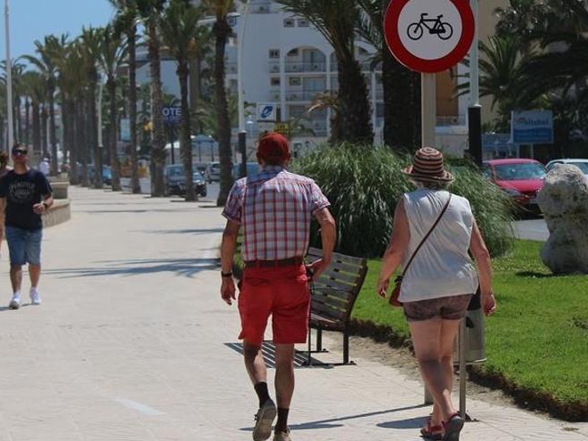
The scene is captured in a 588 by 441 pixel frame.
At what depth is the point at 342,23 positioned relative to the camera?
24.5 meters

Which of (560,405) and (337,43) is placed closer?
(560,405)

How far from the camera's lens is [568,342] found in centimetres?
1046

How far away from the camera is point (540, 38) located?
56.2 meters

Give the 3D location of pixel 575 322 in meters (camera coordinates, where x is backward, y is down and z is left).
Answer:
(-11.94, 0.89, -2.43)

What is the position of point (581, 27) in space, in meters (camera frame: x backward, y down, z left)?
(-61.59, -8.64, -12.83)

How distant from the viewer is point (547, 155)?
64.0 m

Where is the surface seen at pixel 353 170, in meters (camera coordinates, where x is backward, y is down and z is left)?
(-19.47, -0.70, -0.83)

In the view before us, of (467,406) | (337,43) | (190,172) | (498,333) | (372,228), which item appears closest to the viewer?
(467,406)

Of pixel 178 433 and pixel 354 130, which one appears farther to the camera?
pixel 354 130

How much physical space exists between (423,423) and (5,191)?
831 cm

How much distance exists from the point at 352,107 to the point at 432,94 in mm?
14896

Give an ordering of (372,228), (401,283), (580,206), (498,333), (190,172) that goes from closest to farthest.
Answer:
(401,283), (498,333), (580,206), (372,228), (190,172)

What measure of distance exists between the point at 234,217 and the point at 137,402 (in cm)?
218

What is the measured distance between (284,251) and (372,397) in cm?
222

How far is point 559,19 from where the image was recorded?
65.6 metres

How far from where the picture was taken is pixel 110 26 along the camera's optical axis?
73.6 meters

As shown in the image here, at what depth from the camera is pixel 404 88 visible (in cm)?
2259

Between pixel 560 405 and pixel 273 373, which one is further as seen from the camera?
pixel 273 373

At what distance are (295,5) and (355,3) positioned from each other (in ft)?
3.55

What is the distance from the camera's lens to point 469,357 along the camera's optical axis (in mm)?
8472

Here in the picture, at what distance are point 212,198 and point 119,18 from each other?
1022 centimetres

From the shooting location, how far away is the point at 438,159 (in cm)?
780
